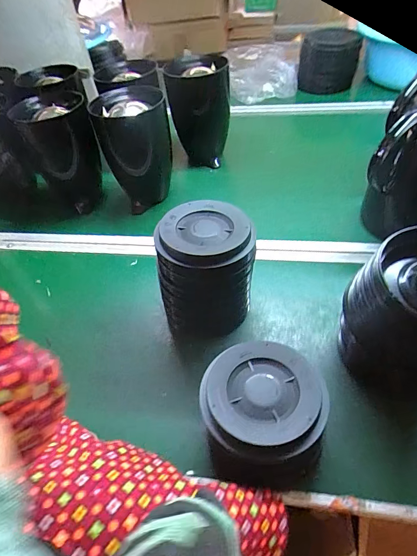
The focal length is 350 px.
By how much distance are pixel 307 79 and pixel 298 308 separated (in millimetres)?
784

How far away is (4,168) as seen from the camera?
2.250ft

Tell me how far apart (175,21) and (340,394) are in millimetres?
1687

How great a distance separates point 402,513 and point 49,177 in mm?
760

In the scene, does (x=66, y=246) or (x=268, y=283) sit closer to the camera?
(x=268, y=283)

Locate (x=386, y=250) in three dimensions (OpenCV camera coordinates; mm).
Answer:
(181, -28, 356)

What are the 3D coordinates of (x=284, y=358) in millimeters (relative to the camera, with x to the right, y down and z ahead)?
(79, 84, 362)

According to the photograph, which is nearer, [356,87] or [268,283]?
[268,283]

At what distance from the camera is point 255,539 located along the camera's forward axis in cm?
27.9

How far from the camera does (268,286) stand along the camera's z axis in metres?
0.54

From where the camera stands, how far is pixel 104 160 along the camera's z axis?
26.52 inches

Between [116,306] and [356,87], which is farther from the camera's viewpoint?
[356,87]

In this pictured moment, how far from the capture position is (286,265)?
560 millimetres

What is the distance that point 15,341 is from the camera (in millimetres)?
187

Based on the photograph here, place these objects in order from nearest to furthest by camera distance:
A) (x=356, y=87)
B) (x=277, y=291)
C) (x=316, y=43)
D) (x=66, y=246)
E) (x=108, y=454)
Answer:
(x=108, y=454)
(x=277, y=291)
(x=66, y=246)
(x=316, y=43)
(x=356, y=87)

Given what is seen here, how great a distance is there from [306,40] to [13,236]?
89.7 centimetres

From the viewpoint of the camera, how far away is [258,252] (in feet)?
1.89

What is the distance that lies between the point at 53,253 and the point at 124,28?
156.7cm

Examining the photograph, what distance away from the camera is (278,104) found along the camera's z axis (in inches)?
37.57

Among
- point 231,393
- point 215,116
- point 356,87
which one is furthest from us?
point 356,87

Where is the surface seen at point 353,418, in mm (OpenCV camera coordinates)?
(166, 161, 399)

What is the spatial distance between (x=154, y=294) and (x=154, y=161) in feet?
0.93

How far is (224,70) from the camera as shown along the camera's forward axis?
27.24 inches
